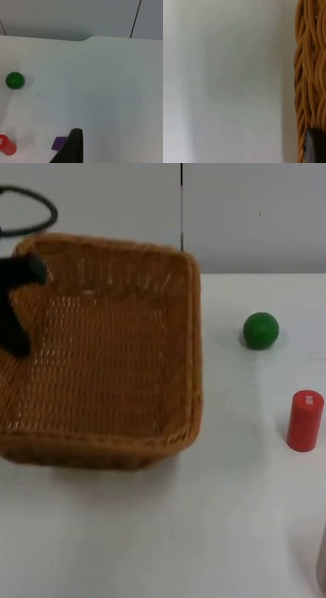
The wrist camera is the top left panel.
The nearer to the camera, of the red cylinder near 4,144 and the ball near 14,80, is the red cylinder.
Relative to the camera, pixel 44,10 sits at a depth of 59 cm.
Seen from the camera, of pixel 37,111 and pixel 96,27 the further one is pixel 96,27.
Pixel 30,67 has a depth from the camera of 59 cm.
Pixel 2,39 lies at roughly 65 cm from the camera.
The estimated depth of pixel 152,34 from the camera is 63 cm.
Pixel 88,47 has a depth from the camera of 63 cm.
